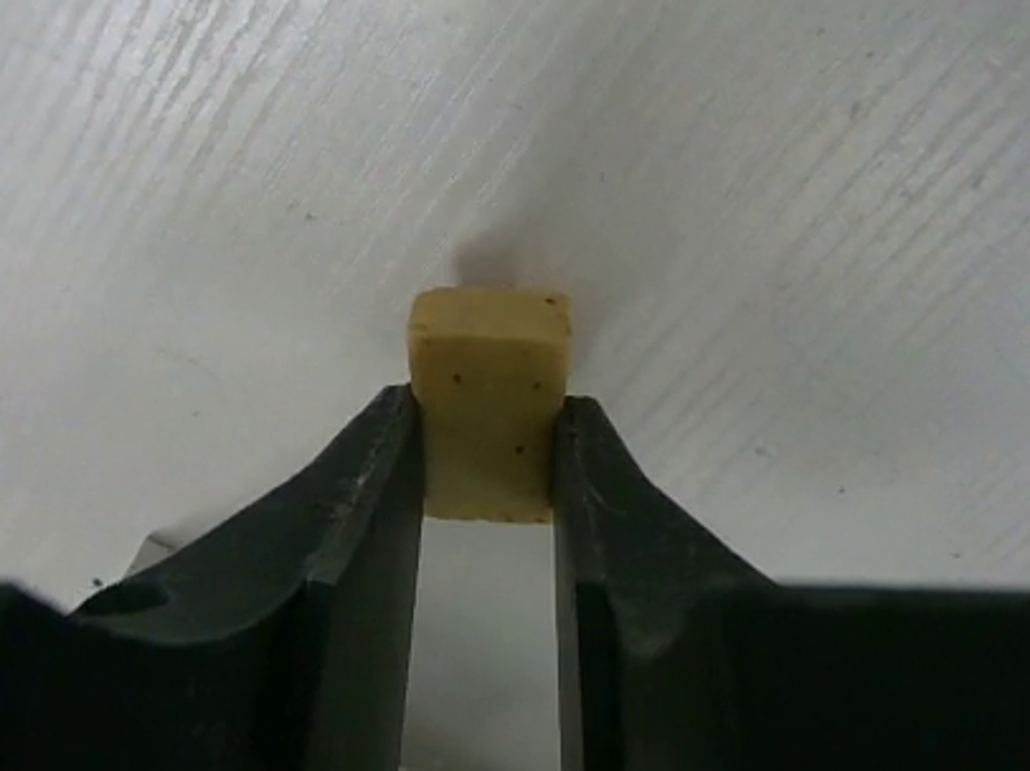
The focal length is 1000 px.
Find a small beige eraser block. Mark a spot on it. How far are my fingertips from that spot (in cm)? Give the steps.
Where the fingertips would meet: at (486, 412), depth ≈ 14.9 cm
Small beige eraser block: at (490, 348), depth ≈ 13.1 cm
Forward = object depth − fingertip depth = 13.1 − 14.9 = -1.8 cm
Right of the fingertips ≈ 0.1 cm
Down from the fingertips ≈ -1.0 cm
Straight-line distance = √(forward² + right² + down²) = √((-1.8)² + 0.1² + (-1.0)²) = 2.1 cm
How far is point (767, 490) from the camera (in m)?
0.161
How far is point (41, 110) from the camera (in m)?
0.135
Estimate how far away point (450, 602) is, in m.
0.179
